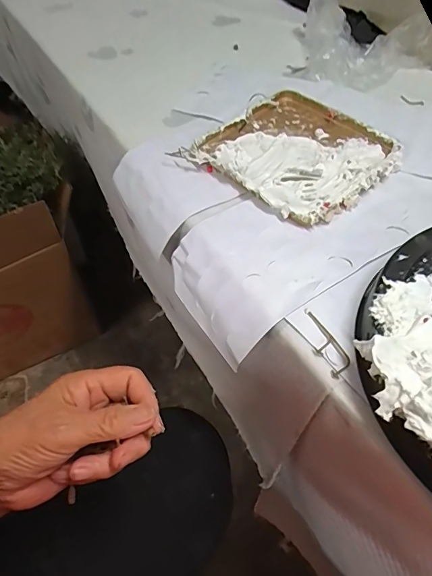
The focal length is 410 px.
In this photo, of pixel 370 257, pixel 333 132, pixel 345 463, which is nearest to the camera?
pixel 345 463

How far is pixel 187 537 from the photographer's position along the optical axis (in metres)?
0.44

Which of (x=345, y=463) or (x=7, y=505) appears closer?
(x=7, y=505)

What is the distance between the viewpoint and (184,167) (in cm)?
49.6

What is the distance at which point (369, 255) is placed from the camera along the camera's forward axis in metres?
0.41

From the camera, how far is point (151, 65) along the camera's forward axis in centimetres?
74.3

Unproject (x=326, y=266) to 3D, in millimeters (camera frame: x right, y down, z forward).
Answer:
(107, -21, 398)

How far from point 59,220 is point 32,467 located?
695 mm

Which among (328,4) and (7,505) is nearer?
(7,505)

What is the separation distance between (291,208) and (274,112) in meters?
0.21

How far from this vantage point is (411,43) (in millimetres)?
633

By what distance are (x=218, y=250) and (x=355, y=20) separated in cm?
54.3

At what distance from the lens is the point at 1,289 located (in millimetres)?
860

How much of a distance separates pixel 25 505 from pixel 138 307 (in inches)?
37.13

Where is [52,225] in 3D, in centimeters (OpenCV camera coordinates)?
(-32.9, -12.6, 82.9)

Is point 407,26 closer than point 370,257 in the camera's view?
No

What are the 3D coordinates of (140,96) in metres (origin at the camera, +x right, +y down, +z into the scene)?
(-0.147, -0.374, 0.802)

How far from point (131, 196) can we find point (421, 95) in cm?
45.1

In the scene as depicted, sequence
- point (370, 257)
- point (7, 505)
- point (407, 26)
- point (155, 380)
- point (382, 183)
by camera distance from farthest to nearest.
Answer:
point (155, 380) → point (407, 26) → point (382, 183) → point (370, 257) → point (7, 505)

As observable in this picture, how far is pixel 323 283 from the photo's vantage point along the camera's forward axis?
386 millimetres

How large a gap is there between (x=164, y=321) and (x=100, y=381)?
0.87 meters

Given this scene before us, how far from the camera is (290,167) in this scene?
1.621 ft

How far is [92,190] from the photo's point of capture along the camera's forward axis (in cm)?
87.8
